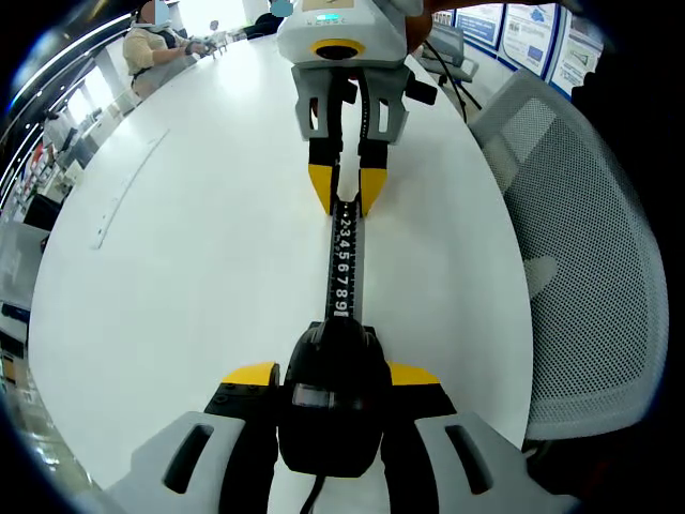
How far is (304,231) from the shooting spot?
20.4cm

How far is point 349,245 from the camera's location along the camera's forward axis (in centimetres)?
19.0

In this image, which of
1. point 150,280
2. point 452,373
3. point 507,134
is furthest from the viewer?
point 507,134

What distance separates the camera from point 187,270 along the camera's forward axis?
0.19m

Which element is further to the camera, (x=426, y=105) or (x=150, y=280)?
(x=426, y=105)

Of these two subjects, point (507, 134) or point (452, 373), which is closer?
point (452, 373)

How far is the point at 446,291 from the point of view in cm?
17.8

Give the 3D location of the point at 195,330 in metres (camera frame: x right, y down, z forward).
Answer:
(-0.127, 0.061, 0.167)

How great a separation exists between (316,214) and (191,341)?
0.17m

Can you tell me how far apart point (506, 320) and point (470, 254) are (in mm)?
75

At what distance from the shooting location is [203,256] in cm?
19.7

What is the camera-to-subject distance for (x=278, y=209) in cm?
21.6

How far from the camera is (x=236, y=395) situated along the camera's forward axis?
0.07 m

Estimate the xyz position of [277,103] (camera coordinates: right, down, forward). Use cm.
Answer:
(-10.5, -27.9, 31.7)

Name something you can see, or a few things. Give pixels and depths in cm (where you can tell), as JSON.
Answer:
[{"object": "black tape measure case", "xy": [333, 396], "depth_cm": 7.0}, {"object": "blade", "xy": [343, 263], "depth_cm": 18.4}, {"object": "grey mesh chair", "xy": [582, 245]}]

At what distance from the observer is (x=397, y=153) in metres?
0.25

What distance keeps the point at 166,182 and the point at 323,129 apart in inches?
10.49

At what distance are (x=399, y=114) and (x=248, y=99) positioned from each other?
14.48 inches
